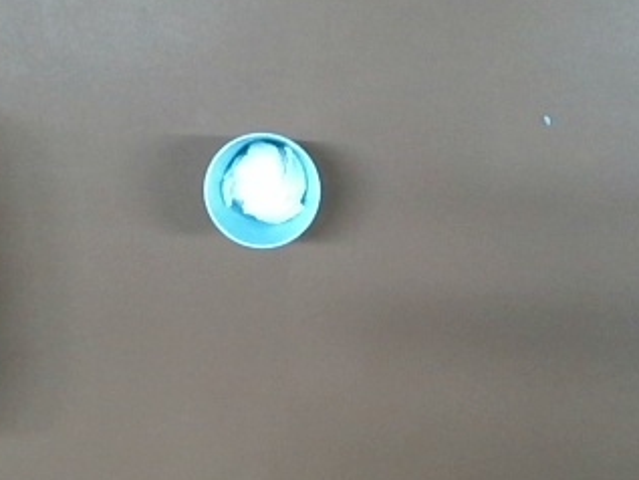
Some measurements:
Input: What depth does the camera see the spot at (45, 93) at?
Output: 57.9 centimeters.
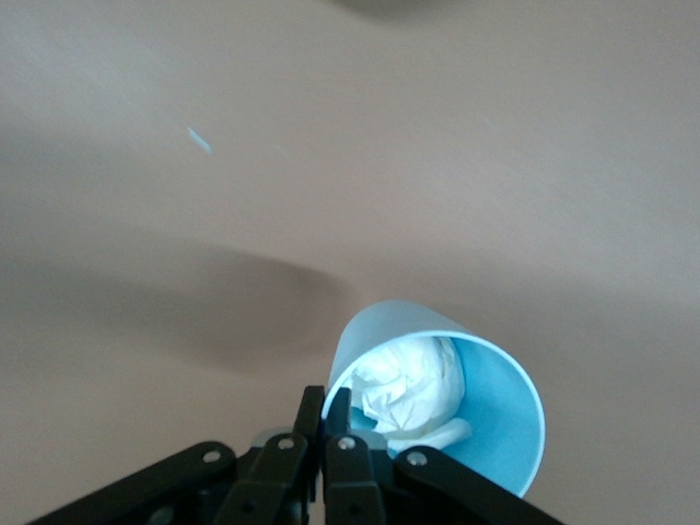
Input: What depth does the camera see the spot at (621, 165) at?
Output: 28.0 centimeters.
